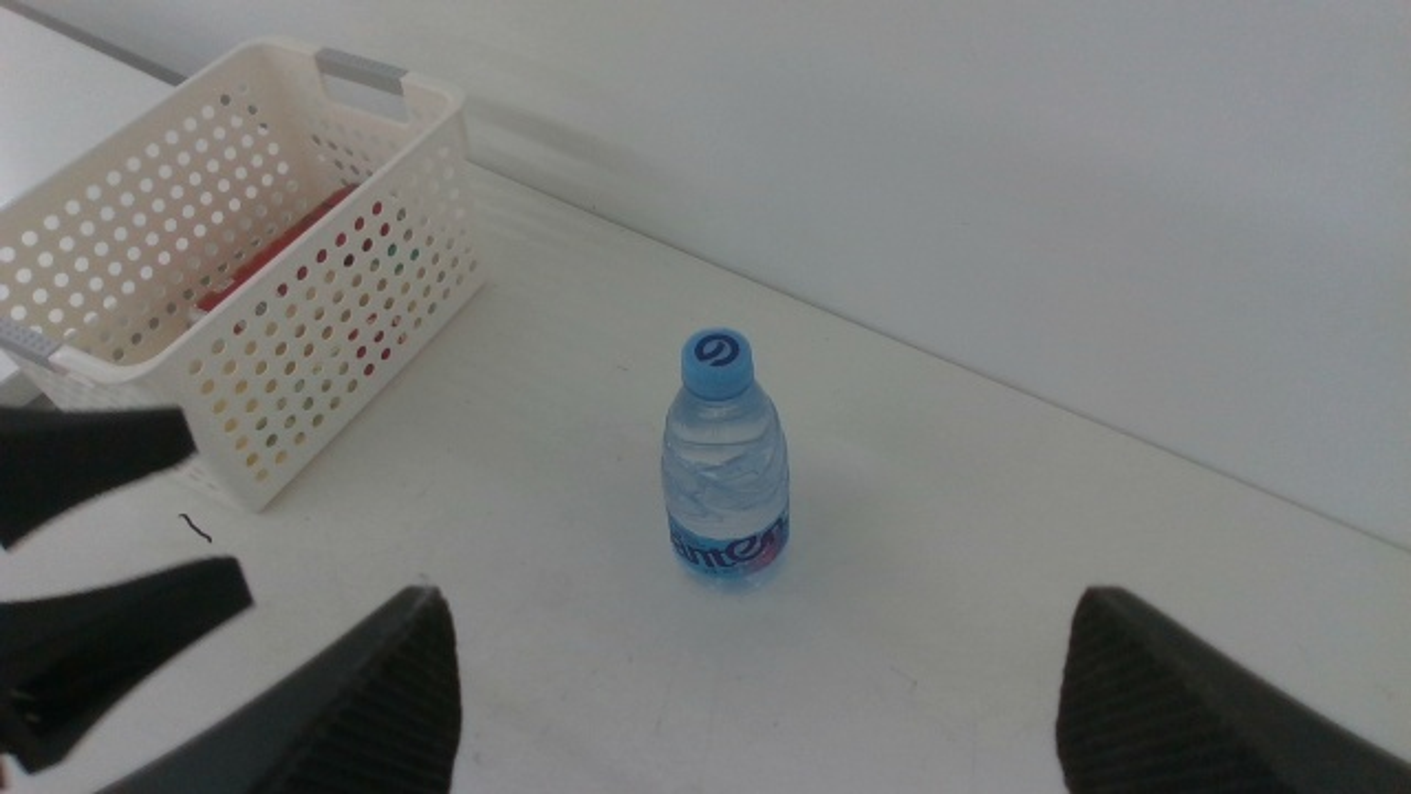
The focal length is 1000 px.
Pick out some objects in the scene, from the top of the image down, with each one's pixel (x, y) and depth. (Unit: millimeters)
white plastic basket: [104, 265], 628 mm
clear plastic water bottle: [724, 468], 464 mm

